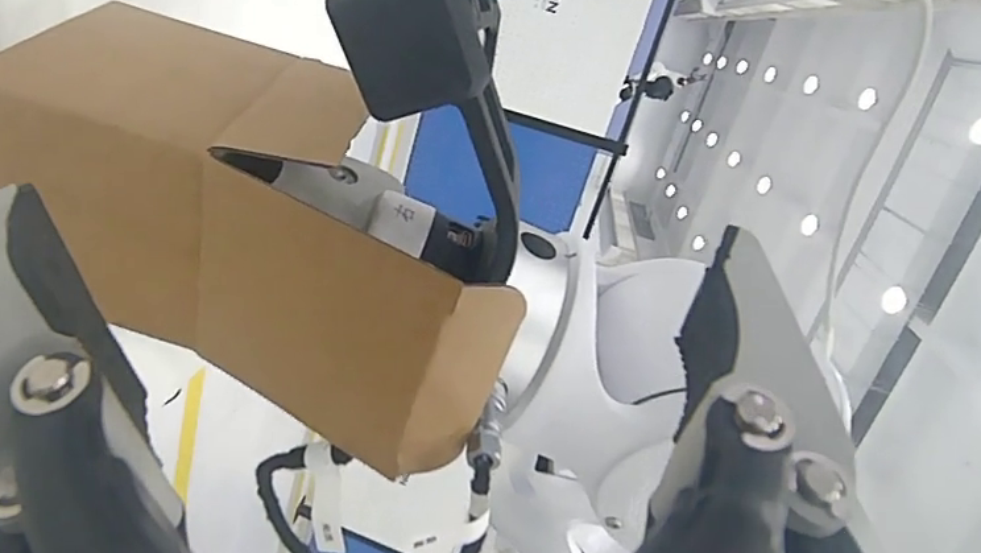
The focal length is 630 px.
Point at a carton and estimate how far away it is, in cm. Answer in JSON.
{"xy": [90, 119], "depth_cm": 17.5}
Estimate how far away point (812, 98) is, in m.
6.371
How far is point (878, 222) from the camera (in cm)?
557.0
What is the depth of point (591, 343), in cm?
20.6
